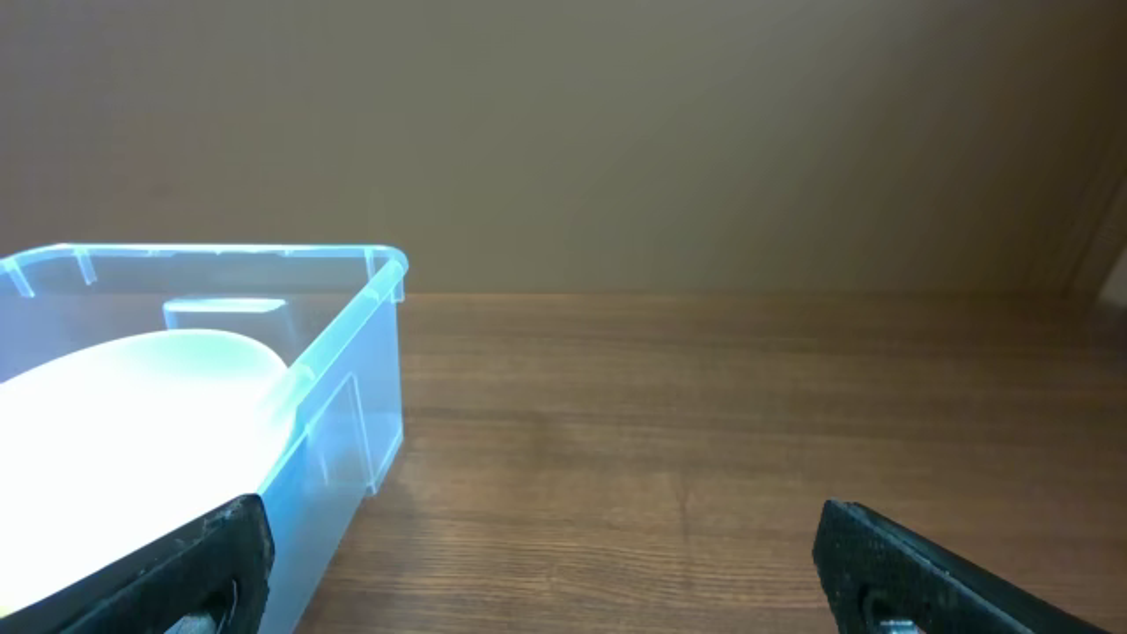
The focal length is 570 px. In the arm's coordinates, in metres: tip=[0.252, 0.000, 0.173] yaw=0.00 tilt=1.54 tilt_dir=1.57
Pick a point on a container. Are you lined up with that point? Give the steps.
Container: pixel (303, 298)
Where the gripper would land if it went straight down: below the picture
Offset right in the picture ≈ -0.177 m
Offset up in the picture ≈ 0.286 m
Picture right, in the arm's axes = (cos(yaw), sin(yaw)) = (cos(0.00), sin(0.00)) = (1.000, 0.000)
Picture up, in the arm's axes = (-sin(yaw), cos(yaw)) = (0.000, 1.000)
Move = offset right × picture right + offset up × picture up = -0.177 × (1.000, 0.000) + 0.286 × (0.000, 1.000) = (-0.177, 0.286) m
Goal = tip + move = (0.252, 0.000) + (-0.177, 0.286) = (0.075, 0.286) m
Distance to move = √((-0.177)² + 0.286²) = 0.336 m
Lined up (within 0.02 m)? 0.336 ≥ 0.02, so no
